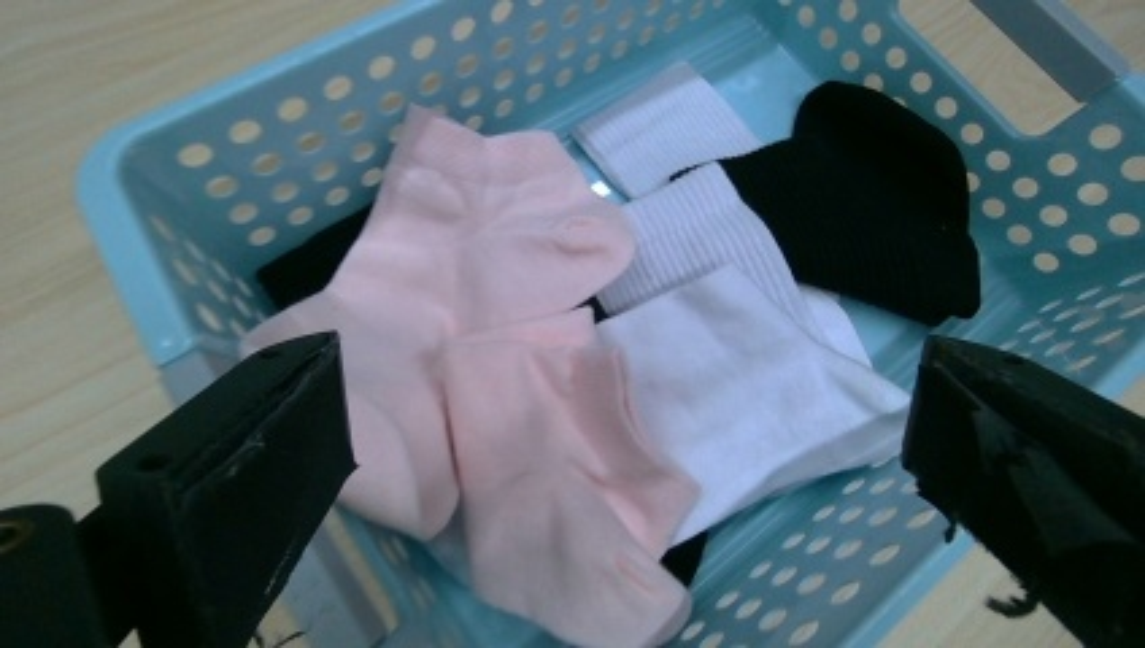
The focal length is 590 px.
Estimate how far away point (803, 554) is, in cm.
18.3
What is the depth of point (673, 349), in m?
0.209
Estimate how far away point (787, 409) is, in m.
0.206
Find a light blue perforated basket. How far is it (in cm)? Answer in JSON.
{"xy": [236, 168], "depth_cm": 18.0}
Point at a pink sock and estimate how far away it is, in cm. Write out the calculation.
Pixel: (579, 498)
Opposite edges: (463, 499), (676, 469)
Size in pixels = √((676 - 463)² + (499 - 469)²) = 215 px
Real size ≈ 6.7 cm
Distance from the camera = focal length · real size / size in pixels = 590 · 6.7 / 215 = 18.4 cm
